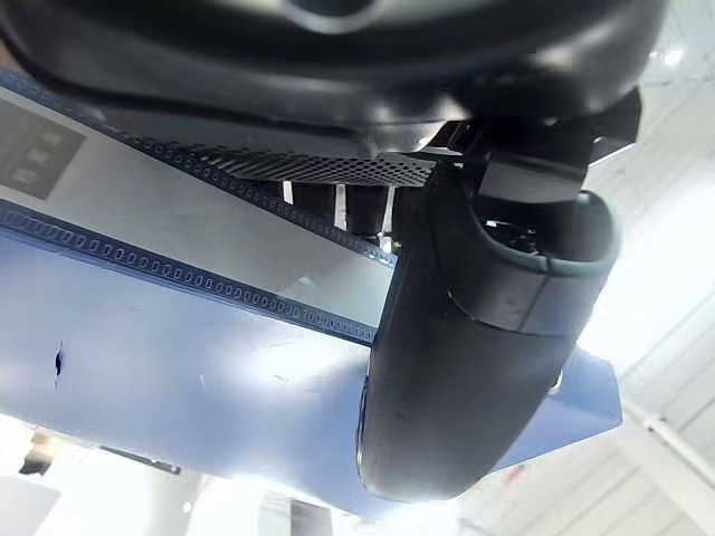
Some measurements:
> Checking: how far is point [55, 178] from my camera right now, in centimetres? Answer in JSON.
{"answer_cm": 7.1}
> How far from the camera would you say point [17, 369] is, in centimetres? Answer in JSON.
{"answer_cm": 10.8}
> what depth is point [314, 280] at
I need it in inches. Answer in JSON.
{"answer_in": 3.8}
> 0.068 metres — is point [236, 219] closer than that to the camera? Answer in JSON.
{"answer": false}
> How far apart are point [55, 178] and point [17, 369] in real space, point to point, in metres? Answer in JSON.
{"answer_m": 0.079}
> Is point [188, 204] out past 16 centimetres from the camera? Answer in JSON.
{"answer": false}
